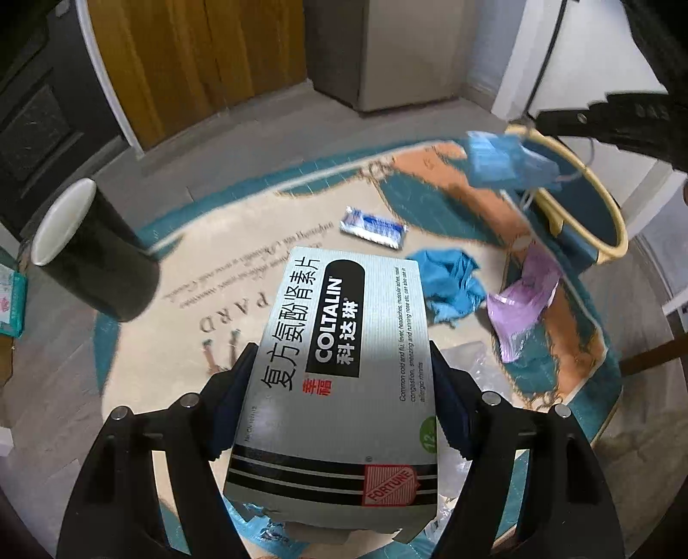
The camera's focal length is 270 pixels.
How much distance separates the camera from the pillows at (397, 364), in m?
I don't see any pillows in this image.
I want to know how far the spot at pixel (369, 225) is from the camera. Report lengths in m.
Depth: 0.227 metres.
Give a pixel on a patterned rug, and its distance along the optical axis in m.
(257, 240), 0.228 metres
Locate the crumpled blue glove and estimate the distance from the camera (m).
(452, 280), 0.159 metres
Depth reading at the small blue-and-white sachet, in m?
I'd say 0.227 metres.
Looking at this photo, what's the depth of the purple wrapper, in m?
The camera is 0.176 metres from the purple wrapper.
